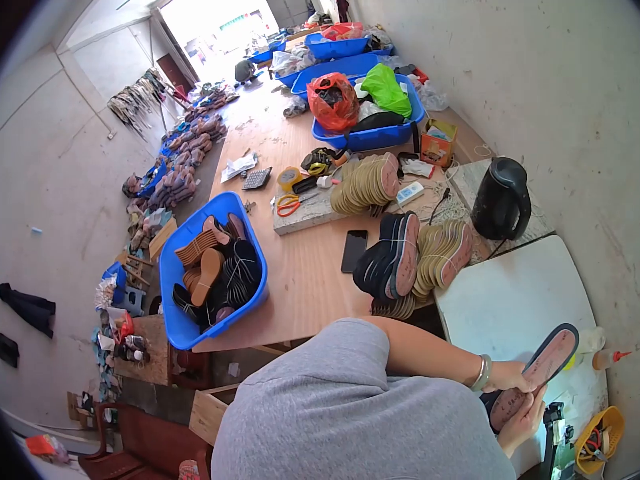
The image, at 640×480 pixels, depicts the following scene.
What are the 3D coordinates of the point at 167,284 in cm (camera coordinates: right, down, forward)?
(-65.9, 18.5, 90.1)

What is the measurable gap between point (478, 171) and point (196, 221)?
4.042ft

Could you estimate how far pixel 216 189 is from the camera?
4.454ft

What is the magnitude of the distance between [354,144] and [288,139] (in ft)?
1.84

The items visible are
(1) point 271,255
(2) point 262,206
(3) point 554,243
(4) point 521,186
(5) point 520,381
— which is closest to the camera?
(5) point 520,381

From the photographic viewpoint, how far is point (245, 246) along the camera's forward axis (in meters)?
0.95

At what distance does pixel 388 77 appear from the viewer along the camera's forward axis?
100.9 cm

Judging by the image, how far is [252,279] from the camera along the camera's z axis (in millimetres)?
758

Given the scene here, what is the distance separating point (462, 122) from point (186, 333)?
62.26 inches

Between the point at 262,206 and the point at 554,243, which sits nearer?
the point at 554,243

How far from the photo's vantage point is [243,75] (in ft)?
13.14

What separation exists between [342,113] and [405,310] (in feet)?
2.84

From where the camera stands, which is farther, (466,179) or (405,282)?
(466,179)

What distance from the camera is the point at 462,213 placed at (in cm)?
76.3

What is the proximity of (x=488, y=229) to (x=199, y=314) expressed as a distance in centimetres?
107.5

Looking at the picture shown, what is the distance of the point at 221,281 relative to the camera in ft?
2.95

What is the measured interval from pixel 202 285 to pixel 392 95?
1169 millimetres

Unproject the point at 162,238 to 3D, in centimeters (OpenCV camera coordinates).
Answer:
(-114.8, -1.2, 152.1)

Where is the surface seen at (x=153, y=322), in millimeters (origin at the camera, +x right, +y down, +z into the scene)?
(-1157, 553, 1349)

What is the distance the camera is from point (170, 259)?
98.0 centimetres

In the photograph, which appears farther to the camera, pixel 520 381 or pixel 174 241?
pixel 174 241

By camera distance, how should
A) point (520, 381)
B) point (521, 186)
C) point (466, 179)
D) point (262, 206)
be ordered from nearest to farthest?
point (520, 381)
point (521, 186)
point (466, 179)
point (262, 206)

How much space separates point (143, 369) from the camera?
120.0cm
